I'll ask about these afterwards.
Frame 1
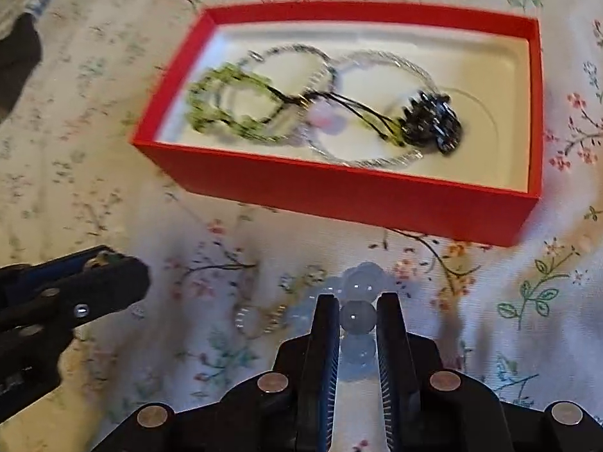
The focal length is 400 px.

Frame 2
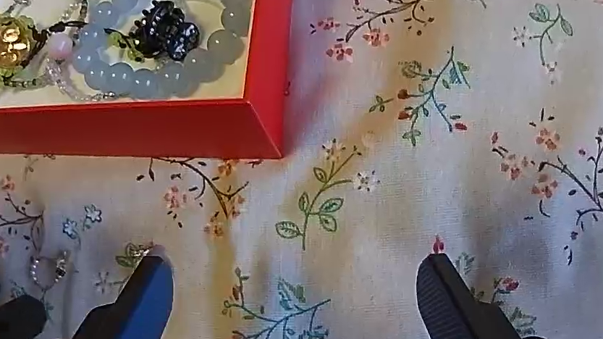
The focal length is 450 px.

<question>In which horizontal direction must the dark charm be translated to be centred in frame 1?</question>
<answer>left</answer>
